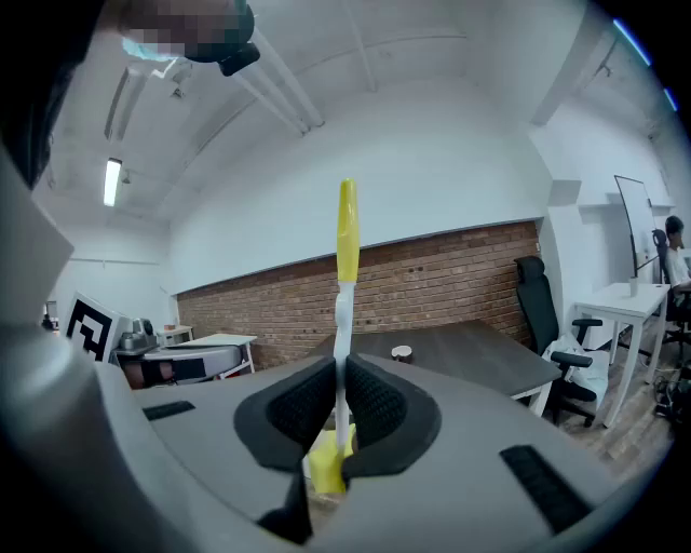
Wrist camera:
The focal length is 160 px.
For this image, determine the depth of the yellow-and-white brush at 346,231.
~12.1 cm
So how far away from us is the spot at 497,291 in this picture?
~94.9 cm
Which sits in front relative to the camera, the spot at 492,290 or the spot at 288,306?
The spot at 492,290
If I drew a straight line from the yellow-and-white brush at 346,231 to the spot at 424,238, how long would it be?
~119.0 cm
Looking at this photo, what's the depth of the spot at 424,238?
~113.5 cm
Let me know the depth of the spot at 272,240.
~139.8 cm
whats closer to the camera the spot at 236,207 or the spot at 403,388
The spot at 403,388
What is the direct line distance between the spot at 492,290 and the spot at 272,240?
~184.9 cm
